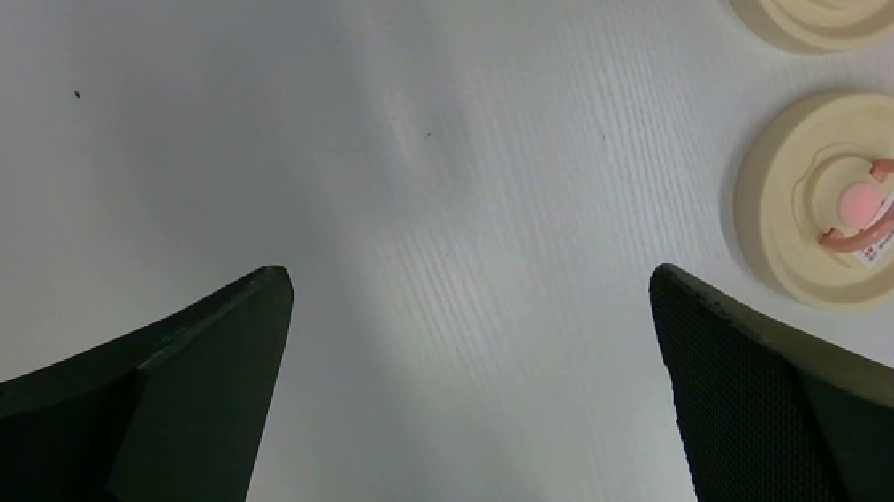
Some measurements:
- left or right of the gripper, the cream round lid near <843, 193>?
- right
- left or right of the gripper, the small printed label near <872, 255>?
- right
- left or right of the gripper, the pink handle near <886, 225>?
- right
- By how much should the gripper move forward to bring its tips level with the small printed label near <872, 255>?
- approx. 109 millimeters
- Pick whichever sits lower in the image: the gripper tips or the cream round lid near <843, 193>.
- the gripper tips
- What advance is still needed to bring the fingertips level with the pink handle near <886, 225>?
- approx. 100 millimeters
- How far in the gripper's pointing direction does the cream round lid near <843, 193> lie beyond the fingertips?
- approx. 128 millimeters
